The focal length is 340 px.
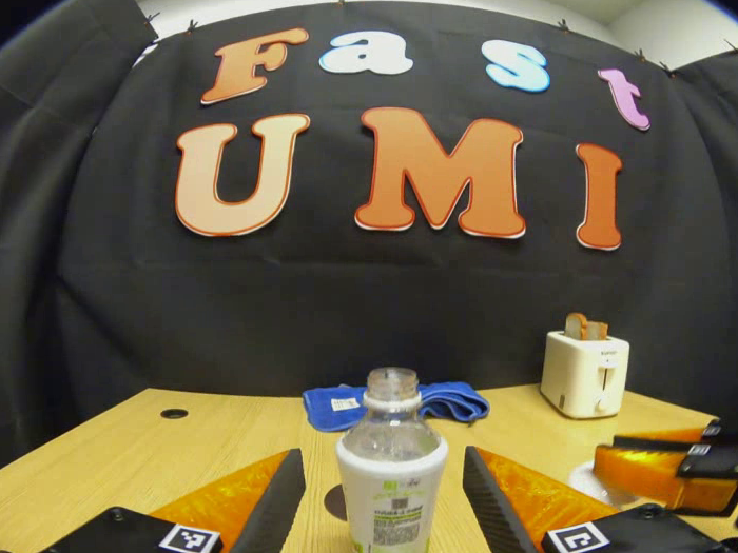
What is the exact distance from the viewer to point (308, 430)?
497 mm

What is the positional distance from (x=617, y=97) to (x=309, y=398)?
4.323 feet

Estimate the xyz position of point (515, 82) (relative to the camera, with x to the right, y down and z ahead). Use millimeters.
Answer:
(376, -604, 700)

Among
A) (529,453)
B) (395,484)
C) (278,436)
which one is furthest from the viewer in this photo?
(278,436)

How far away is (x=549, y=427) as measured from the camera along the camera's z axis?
464 mm

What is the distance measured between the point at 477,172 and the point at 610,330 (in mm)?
563

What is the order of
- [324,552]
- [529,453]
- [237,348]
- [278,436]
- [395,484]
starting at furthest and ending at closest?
[237,348], [278,436], [529,453], [324,552], [395,484]

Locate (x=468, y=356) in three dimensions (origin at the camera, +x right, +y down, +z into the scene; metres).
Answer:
(0.219, 0.197, 0.697)

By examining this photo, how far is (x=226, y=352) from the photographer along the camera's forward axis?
0.657 metres

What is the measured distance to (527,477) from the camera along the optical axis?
10.1 cm

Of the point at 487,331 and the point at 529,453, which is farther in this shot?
the point at 487,331

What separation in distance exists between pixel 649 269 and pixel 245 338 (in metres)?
1.056

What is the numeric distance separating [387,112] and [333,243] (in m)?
0.365

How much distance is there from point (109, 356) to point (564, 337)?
106.0 centimetres

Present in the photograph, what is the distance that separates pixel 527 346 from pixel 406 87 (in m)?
0.751

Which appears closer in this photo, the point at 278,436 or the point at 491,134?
the point at 278,436

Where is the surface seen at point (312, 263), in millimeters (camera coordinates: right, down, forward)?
(-112, -30, 661)

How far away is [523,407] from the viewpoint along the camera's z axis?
0.574 m

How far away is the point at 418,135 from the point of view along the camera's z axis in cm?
67.2

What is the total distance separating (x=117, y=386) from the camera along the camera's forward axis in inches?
25.24

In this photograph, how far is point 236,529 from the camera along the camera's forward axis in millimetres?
71

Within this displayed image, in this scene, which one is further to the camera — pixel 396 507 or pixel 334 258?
pixel 334 258

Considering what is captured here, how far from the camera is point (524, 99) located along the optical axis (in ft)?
2.286
